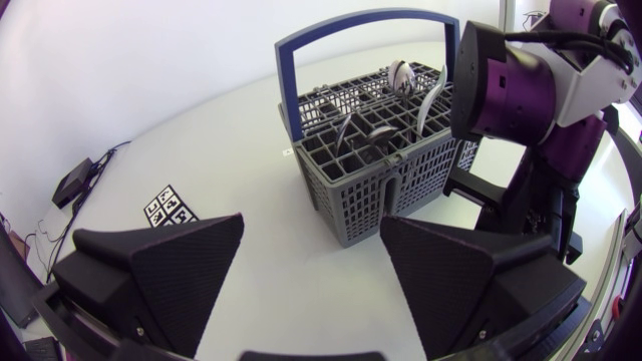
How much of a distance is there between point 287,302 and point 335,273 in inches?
2.43

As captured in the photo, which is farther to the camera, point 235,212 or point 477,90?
point 235,212

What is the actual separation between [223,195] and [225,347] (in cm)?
22.9

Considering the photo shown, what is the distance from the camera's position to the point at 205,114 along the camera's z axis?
1.853 feet

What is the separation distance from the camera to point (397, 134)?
17.8 centimetres

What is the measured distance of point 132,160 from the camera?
0.494 m

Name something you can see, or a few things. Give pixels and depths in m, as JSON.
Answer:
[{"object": "basket", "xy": [381, 191], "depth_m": 0.190}]

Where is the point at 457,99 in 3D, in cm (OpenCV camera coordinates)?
(8.8, -3.9, 11.2)

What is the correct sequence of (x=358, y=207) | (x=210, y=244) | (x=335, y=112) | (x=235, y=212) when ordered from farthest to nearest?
(x=235, y=212) → (x=335, y=112) → (x=358, y=207) → (x=210, y=244)

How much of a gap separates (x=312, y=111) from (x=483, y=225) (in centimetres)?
19.9

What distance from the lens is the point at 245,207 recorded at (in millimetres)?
316

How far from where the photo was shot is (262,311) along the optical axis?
205mm

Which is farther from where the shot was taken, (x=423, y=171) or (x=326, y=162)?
(x=423, y=171)

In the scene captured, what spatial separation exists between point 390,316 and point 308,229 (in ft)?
0.471

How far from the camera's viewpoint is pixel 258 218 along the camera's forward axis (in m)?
0.298

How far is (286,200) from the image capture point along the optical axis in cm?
31.2

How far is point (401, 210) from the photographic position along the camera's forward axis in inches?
9.31

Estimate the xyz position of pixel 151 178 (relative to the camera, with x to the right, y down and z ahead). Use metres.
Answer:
(-0.352, 0.033, 0.412)
